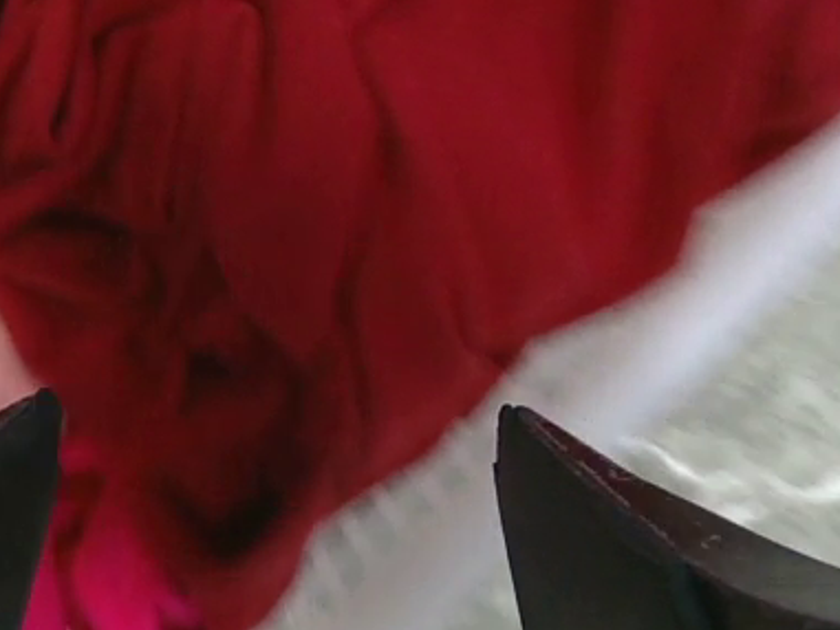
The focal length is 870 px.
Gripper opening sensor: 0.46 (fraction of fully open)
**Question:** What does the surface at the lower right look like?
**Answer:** Pale grey with whitish markings

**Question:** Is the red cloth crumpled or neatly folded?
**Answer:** Crumpled

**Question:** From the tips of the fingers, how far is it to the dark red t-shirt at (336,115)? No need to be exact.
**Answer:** 55 mm.

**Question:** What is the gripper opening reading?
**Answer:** The gripper opening reads 0.46 of fully open.

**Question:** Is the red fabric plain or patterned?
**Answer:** Plain

